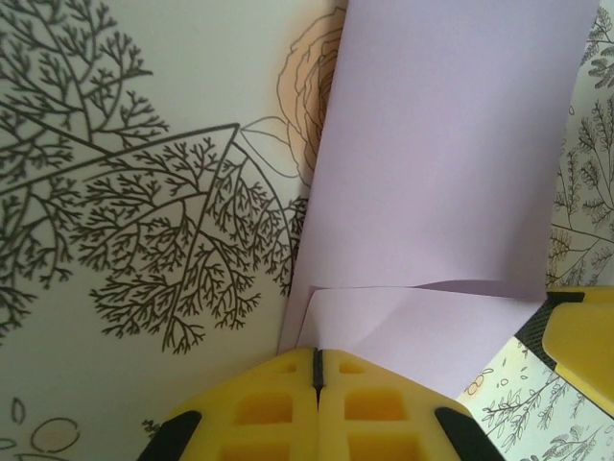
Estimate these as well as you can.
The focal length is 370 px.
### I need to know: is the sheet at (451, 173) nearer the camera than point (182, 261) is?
no

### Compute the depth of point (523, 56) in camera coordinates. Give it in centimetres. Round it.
11 centimetres

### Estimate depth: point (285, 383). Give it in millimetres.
73 millimetres

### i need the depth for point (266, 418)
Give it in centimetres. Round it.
7 centimetres

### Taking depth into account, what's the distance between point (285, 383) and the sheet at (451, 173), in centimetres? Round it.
7 centimetres

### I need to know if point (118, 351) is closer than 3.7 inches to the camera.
yes

